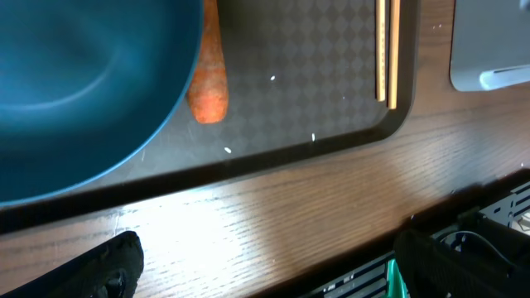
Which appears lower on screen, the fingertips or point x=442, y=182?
The fingertips.

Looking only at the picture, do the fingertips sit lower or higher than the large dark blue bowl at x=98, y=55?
Lower.

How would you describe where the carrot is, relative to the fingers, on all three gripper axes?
37 mm left, 32 mm up, 105 mm forward.

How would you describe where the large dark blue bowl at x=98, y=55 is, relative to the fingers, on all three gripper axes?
106 mm left, 52 mm up, 107 mm forward.

